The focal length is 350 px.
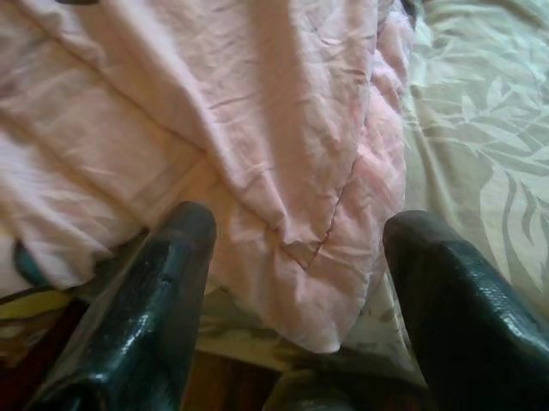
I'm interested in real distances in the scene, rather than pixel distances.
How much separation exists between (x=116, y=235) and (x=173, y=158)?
50 millimetres

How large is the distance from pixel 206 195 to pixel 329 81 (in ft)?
0.306

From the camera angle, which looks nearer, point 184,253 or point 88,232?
point 184,253

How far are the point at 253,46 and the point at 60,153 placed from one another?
117 mm

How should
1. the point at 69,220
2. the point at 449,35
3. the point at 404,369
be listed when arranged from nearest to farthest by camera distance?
the point at 69,220 → the point at 404,369 → the point at 449,35

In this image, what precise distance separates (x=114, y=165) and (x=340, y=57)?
139 mm

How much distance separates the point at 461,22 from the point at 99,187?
30.9cm

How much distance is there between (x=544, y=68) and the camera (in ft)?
0.891

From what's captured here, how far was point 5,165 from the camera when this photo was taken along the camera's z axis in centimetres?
16.7

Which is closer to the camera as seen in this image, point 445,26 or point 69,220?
point 69,220

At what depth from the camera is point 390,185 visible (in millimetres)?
192

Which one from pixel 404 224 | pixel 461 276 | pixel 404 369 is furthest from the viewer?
pixel 404 369

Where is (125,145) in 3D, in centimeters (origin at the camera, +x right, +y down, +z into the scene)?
(-7.8, -3.1, 17.7)

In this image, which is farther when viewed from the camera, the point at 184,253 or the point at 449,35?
the point at 449,35

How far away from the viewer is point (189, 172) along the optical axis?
179 millimetres

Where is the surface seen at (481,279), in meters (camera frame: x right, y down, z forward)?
(0.038, 0.014, 0.063)

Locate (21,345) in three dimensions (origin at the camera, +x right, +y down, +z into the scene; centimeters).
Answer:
(-13.8, 7.6, 18.5)

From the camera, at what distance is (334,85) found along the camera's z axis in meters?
0.192

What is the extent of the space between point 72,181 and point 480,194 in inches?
9.24

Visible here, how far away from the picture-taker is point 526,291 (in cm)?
20.1

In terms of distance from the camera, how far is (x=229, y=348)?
1.126 ft

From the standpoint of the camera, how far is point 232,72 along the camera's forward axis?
0.614 ft

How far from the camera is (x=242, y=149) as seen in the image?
179mm
